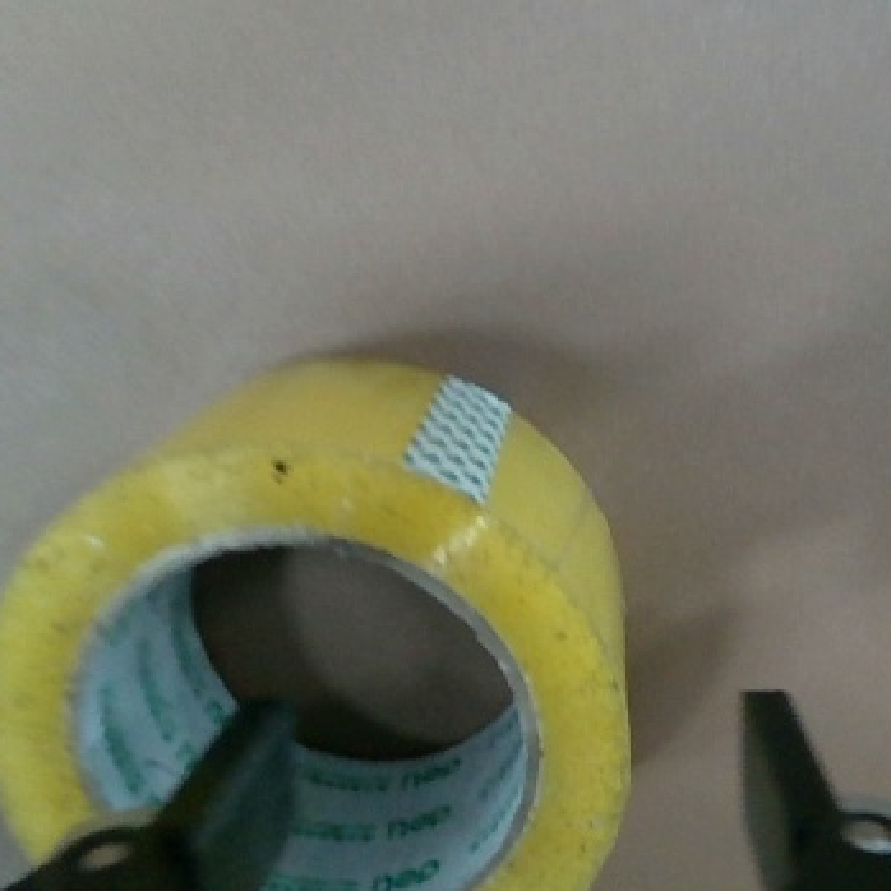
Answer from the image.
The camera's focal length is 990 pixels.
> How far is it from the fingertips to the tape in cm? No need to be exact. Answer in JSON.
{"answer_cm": 3}
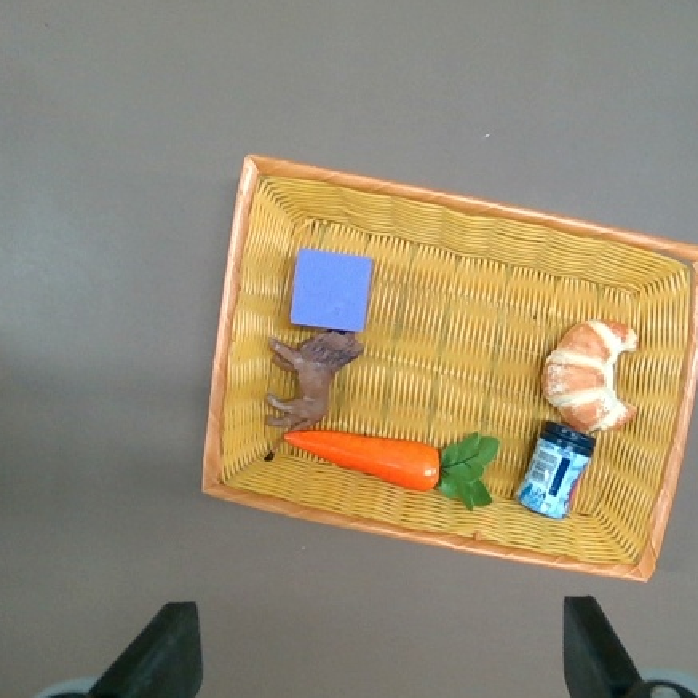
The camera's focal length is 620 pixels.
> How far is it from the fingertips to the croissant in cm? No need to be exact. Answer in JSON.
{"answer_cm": 39}
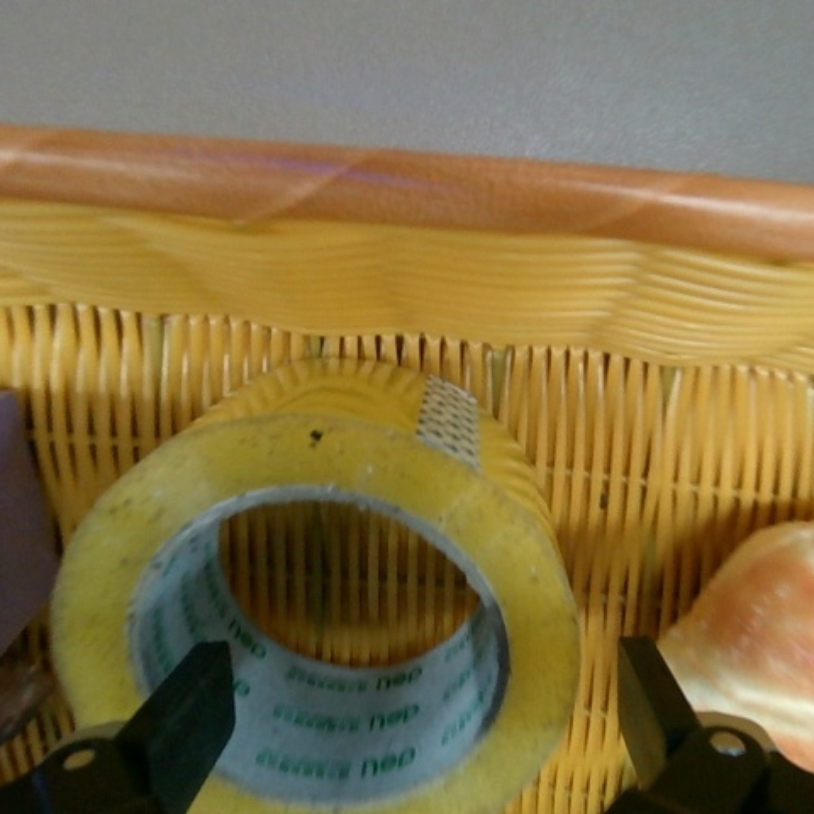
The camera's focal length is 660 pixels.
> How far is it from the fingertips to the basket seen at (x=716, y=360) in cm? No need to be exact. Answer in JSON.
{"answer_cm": 10}
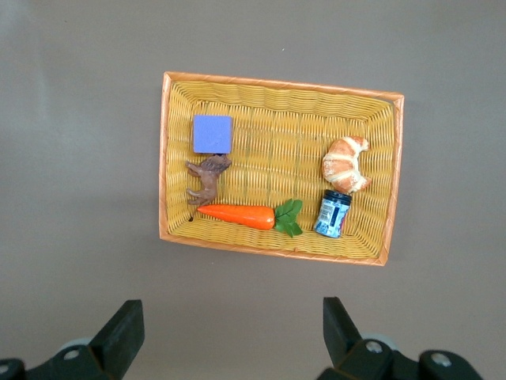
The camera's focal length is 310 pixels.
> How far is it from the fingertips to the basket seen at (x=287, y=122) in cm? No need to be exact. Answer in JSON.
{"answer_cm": 44}
